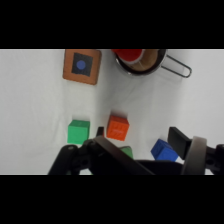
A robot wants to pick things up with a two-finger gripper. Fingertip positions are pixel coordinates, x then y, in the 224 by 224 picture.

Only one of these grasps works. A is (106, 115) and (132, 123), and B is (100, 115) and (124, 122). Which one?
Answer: A

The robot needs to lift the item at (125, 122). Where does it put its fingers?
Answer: [[105, 124], [128, 129]]

